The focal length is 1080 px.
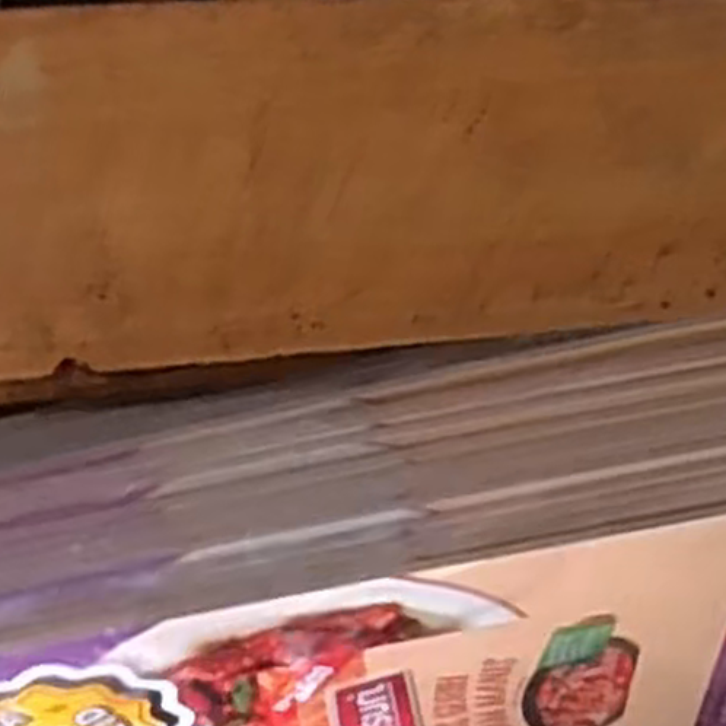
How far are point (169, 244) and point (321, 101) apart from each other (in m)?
0.098

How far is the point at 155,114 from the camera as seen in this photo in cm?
46.2

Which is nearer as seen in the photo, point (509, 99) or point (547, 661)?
point (547, 661)

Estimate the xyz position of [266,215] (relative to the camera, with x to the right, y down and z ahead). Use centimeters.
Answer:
(-3.9, -5.9, 43.0)

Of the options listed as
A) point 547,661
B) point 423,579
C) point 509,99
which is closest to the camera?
point 423,579

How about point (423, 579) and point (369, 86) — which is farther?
point (369, 86)

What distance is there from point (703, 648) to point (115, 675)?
0.451 feet

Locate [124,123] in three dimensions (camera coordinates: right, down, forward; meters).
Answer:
(-0.101, -0.102, 0.460)

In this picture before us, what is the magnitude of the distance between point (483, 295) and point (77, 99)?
0.660ft

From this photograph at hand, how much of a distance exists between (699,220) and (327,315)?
0.516 ft

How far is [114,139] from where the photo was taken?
45.4cm

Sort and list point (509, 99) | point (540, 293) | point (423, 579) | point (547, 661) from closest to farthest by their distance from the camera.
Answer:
point (423, 579) → point (547, 661) → point (540, 293) → point (509, 99)

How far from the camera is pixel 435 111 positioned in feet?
1.518

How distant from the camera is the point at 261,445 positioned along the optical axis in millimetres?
233

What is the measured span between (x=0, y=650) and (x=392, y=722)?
9.2cm

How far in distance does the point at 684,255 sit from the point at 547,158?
0.236 ft

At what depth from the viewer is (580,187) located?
17.27 inches

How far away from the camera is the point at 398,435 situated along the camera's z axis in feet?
0.765

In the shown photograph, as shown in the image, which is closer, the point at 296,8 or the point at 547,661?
the point at 547,661

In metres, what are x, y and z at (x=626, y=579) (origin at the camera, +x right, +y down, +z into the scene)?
(0.057, 0.047, 0.232)

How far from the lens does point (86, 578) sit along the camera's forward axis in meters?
0.218

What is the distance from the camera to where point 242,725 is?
0.240 meters

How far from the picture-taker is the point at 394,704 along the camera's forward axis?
248 mm
